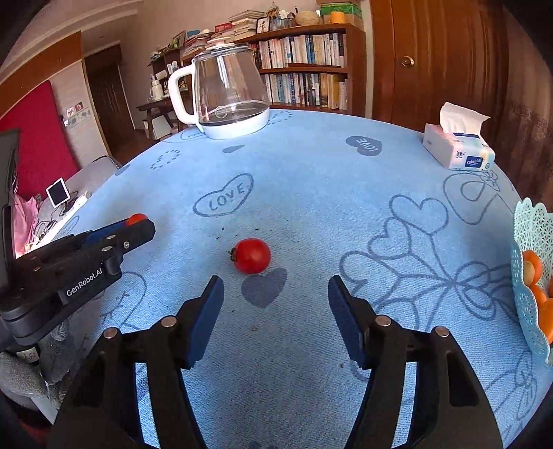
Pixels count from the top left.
How far off is pixel <154, 146> from whoever took this picture? (in m) Return JSON. Answer: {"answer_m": 0.394}
Camera-to-pixel <281, 306> range? (in m) Return JSON. Answer: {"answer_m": 0.146}
depth of pixel <105, 191>
(in m) Return JSON. Answer: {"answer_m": 0.295}
Estimate the camera's range to pixel <167, 115>. (in m) Return JSON. Answer: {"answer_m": 2.574}
Give an estimate of the distance between pixel <255, 44> and pixel <154, 146>. (in m) Return JSON. Answer: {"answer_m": 1.284}
What's the z-distance of pixel <255, 44> from the camera? (in m) Return JSON. Answer: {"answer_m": 1.067}
Quick sanity check: pixel <212, 352> more than 0.07 m out from the camera? Return JSON. Answer: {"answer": true}
Estimate the true distance between pixel <105, 191> and pixel <212, 352>. (in m) Return JSON. Answer: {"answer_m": 0.350}
